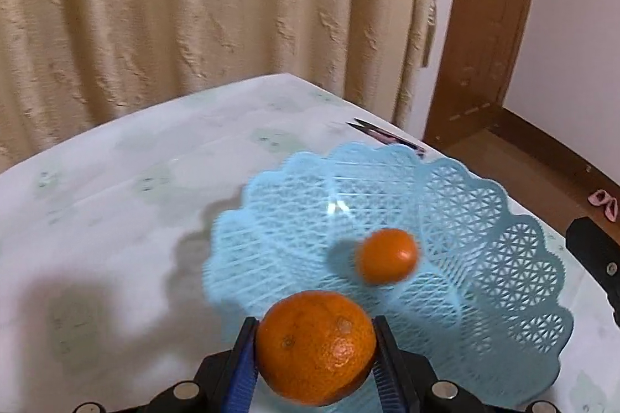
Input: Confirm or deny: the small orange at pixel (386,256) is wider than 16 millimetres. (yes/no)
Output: Yes.
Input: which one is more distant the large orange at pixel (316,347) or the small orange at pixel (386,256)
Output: The small orange.
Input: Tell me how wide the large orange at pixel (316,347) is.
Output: 3.7 centimetres.
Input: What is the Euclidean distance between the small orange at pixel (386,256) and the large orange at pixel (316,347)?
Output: 11.0 centimetres.
